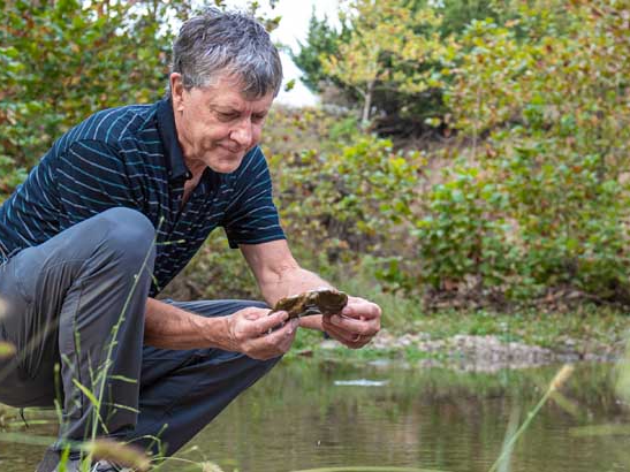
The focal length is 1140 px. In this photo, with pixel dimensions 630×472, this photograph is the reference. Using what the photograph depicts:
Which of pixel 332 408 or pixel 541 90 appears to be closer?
pixel 332 408

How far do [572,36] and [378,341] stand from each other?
161 inches

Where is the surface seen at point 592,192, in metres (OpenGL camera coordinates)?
(2.41, 0.37, -9.83)

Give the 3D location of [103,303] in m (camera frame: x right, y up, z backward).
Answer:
(-0.43, -0.14, -2.34)

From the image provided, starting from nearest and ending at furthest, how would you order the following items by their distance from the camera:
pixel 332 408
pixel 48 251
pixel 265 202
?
1. pixel 48 251
2. pixel 265 202
3. pixel 332 408

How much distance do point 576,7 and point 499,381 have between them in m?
4.21

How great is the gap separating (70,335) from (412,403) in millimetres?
2972

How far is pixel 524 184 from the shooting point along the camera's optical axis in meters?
9.88

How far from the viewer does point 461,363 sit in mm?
7679

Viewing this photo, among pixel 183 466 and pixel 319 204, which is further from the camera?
pixel 319 204

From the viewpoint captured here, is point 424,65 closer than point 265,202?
No

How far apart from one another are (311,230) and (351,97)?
15562mm

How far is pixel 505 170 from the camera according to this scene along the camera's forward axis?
10.1m

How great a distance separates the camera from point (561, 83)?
31.8ft

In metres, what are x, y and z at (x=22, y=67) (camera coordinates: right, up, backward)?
(-1.79, 1.03, -6.97)

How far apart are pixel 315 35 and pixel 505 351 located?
16.6 metres

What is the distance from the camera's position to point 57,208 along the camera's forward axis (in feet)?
8.57

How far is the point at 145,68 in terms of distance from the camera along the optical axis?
755 cm

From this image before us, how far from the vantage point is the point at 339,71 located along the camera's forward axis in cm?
2200

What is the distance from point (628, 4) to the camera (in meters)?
8.78

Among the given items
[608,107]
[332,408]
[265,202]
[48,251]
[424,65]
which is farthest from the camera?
[424,65]

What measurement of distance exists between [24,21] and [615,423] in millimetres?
4708

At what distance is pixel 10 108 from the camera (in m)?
6.92
